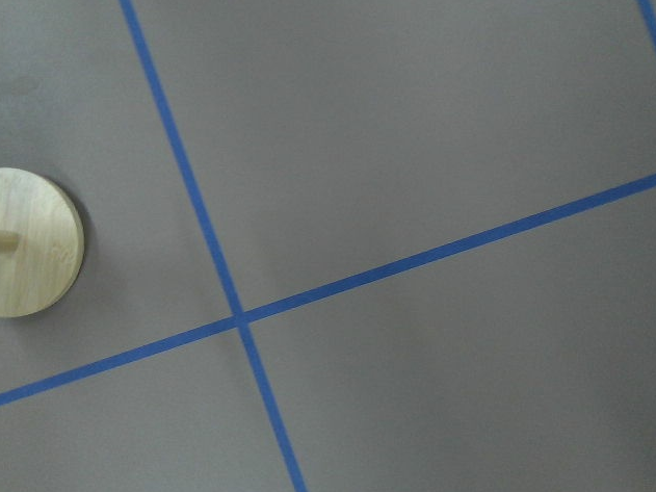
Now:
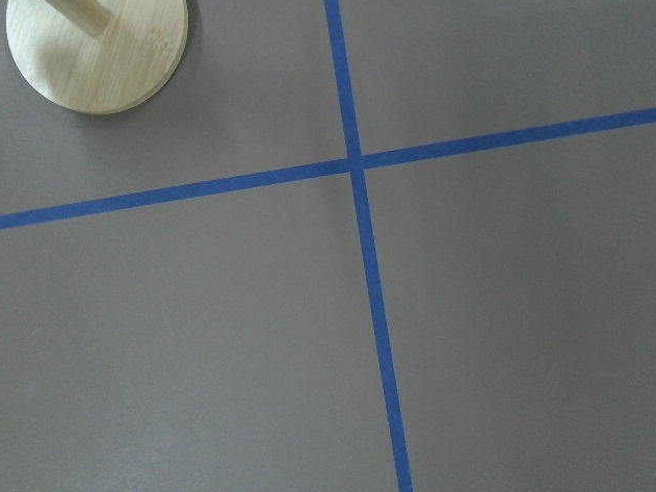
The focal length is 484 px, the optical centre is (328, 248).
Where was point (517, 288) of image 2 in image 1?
[391, 401]
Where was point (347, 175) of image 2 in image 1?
[235, 330]
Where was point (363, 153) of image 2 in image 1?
[244, 310]
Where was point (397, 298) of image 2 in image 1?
[294, 424]
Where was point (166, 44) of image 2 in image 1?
[67, 253]
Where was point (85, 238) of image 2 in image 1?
[34, 415]
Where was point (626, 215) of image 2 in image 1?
[471, 326]
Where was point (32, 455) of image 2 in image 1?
out of view
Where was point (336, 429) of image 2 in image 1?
out of view
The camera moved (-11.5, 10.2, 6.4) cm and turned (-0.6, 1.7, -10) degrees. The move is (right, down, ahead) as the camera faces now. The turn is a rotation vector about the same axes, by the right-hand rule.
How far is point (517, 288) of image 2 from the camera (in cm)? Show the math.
In image 1: (391, 401)
Lens distortion: small
Corrected for the turn = (391, 401) rotated by (0.6, -1.7, 10) degrees = (349, 402)
Parallax in x = 349 - 517 = -168 px
Pixels from centre = 349 - 328 = 21 px
Depth = (focal length * move right - pixels from centre * move ahead) / parallax = (484 * (-11.5) - 21 * 6.4) / (-168) = (-5566 - 134.4) / (-168) = -5700.4 / (-168) = 33.9 cm
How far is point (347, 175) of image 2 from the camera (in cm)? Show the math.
In image 1: (235, 330)
Lens distortion: small
Corrected for the turn = (235, 330) rotated by (0.6, -1.7, 10) degrees = (208, 307)
Parallax in x = 208 - 347 = -139 px
Pixels from centre = 208 - 328 = -120 px
Depth = (focal length * move right - pixels from centre * move ahead) / parallax = (484 * (-11.5) - (-120) * 6.4) / (-139) = (-5566 - (-768)) / (-139) = -4798 / (-139) = 34.5 cm
